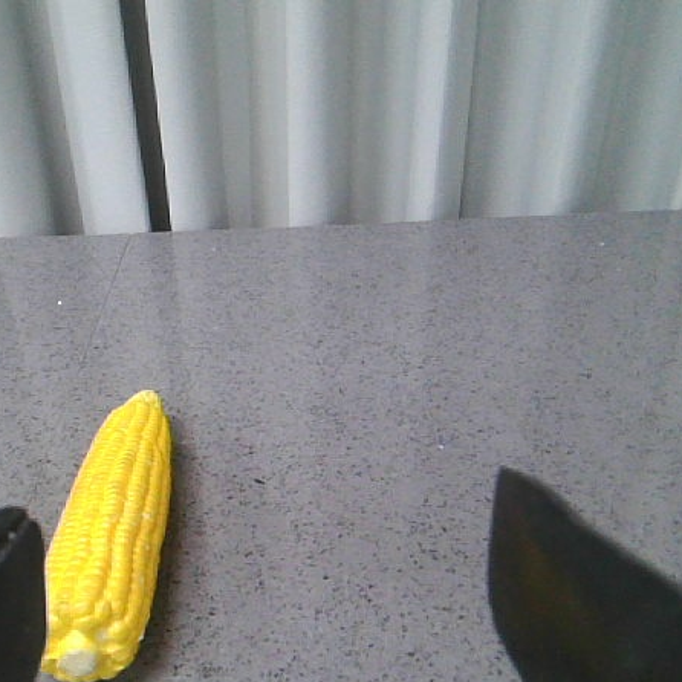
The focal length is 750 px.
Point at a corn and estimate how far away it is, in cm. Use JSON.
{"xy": [103, 554], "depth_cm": 30.4}
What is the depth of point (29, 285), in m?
0.63
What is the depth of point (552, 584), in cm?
9.5
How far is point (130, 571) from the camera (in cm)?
30.6
